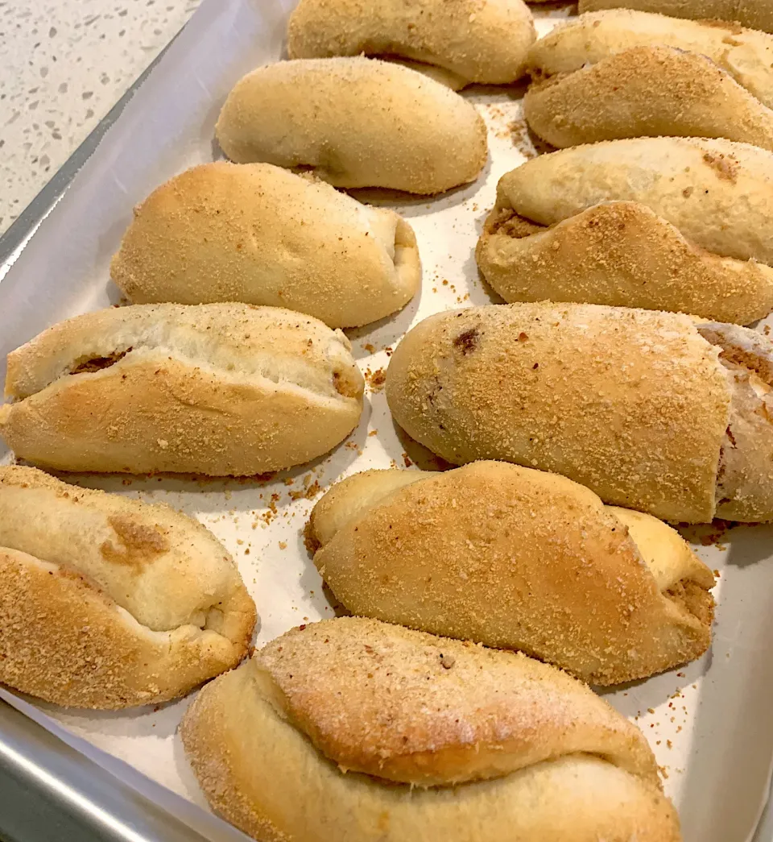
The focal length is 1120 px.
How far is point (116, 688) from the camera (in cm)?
33.4
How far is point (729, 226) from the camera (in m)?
0.377
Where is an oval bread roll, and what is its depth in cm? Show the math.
Position in the image: (518, 566)
Edge pixels: (313, 520), (710, 614)
Size in the image = √((710 - 313)² + (614 - 520)²) = 408 px
Real size ≈ 12.0 cm
Depth = focal length · real size / size in the image = 1120 · 12.0 / 408 = 32.9 cm
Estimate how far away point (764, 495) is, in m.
0.341
